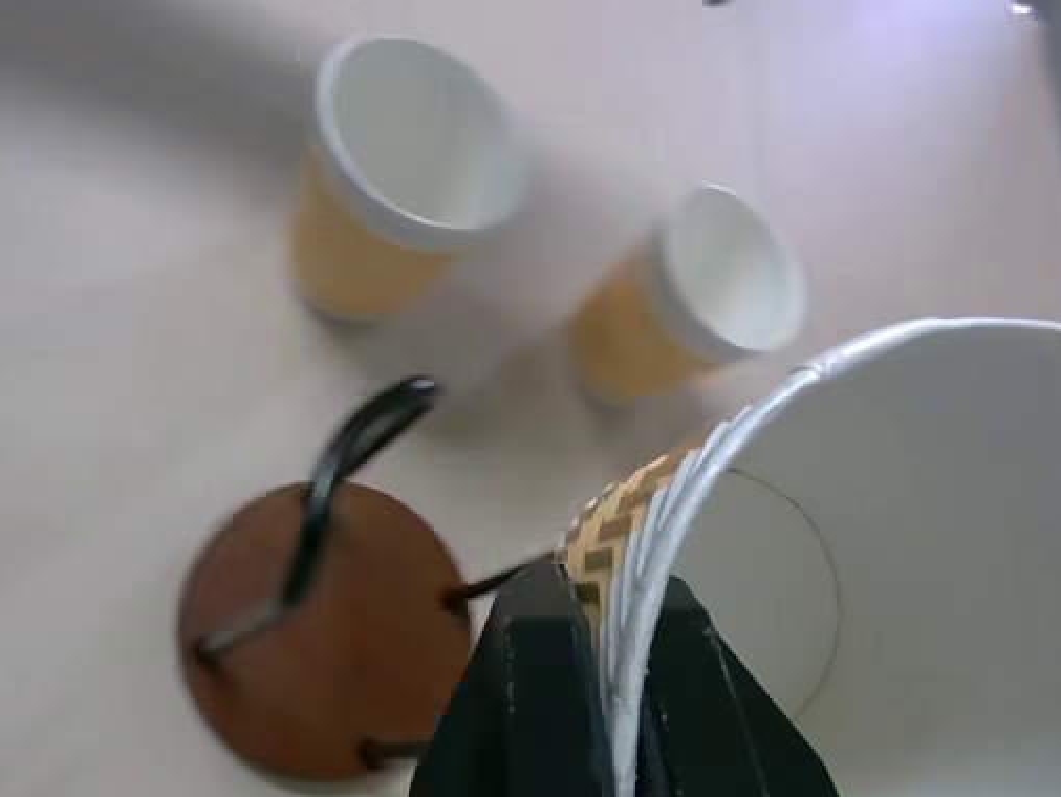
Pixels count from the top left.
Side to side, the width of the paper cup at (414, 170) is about 0.07 meters.
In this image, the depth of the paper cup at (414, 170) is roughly 0.31 meters.
